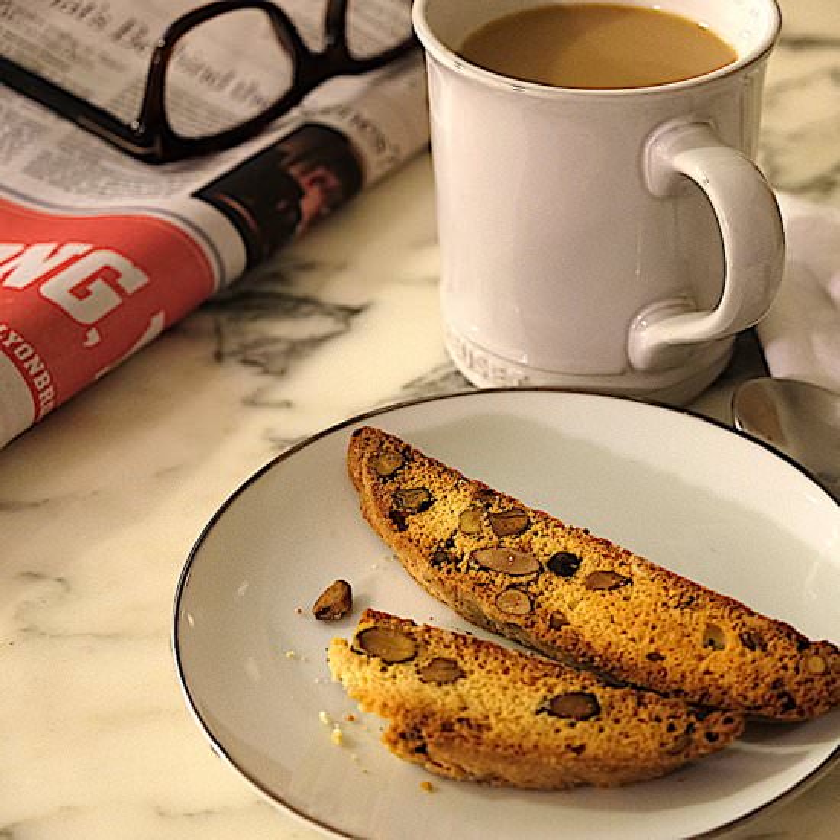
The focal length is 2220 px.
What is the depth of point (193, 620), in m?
0.578
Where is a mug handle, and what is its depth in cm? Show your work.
Position in the image: (738, 242)
Opposite edges: (683, 361), (714, 132)
Apparent size = sqrt((714 - 683)**2 + (361 - 132)**2) = 231 px
True size ~ 6.2 cm
Depth = focal length * true size / apparent size = 2220 * 6.2 / 231 = 59.6 cm
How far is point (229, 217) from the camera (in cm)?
73.3
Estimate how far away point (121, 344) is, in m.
0.694
